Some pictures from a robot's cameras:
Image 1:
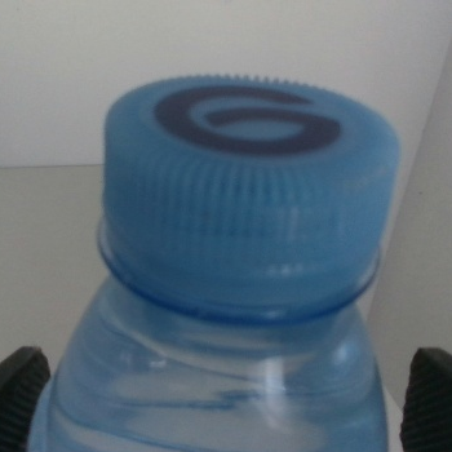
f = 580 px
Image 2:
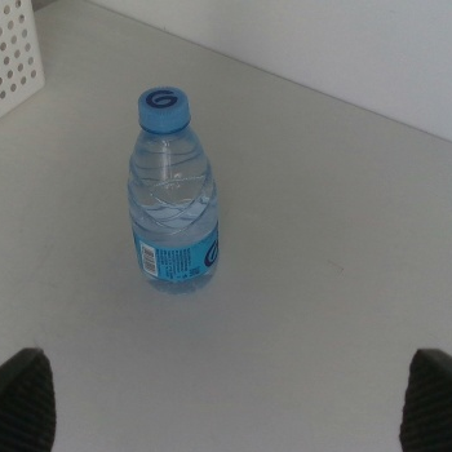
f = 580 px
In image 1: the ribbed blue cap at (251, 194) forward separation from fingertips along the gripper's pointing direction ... 28.1 cm.
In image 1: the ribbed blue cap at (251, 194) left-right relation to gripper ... Right.
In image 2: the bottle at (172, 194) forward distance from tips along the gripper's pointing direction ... 26.4 cm.
